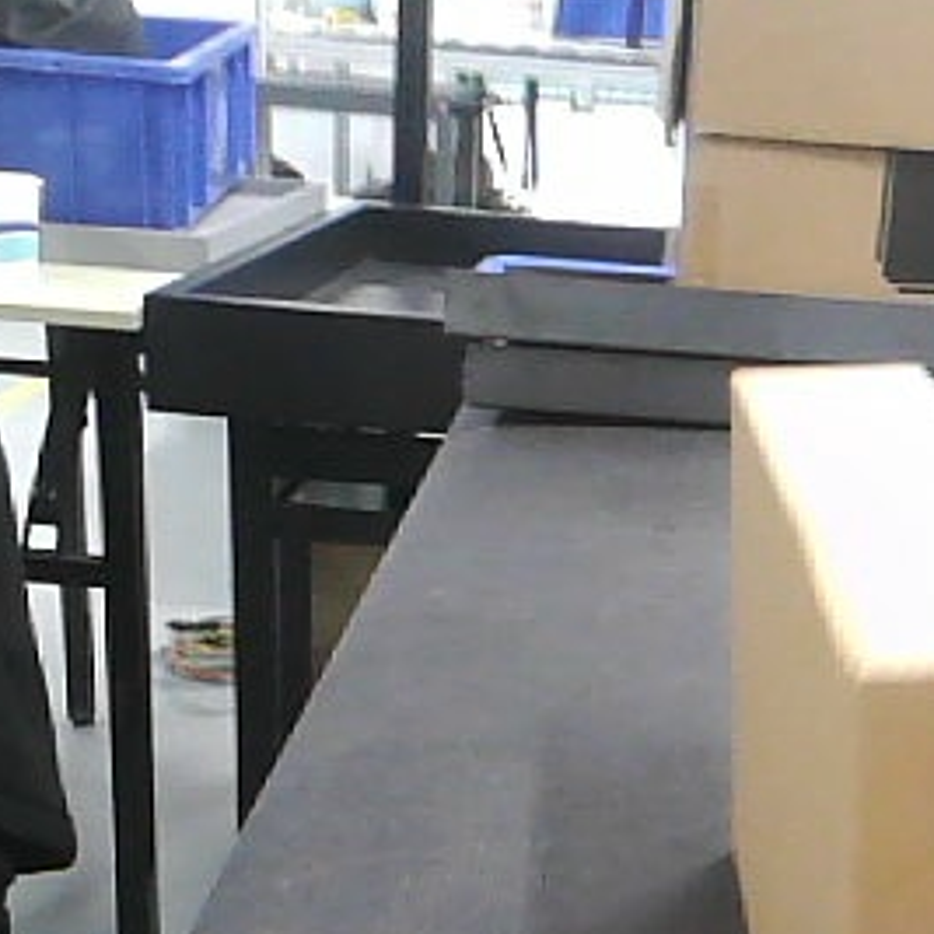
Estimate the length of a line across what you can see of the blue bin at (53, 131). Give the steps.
Physical span ~ 15.5 cm
Opposite edges: (52, 217), (54, 53)
Span in the image = sqrt((54 - 52)**2 + (217 - 53)**2) = 164 px
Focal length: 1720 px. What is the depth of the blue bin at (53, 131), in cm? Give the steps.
Depth = focal length * physical span / span in the image = 1720 * 15.5 / 164 = 162.6 cm
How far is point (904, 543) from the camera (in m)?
0.341
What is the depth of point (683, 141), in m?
0.984
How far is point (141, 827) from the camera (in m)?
1.677
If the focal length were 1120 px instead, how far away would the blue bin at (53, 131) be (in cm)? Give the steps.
Depth = focal length * physical span / span in the image = 1120 * 15.5 / 164 = 105.9 cm
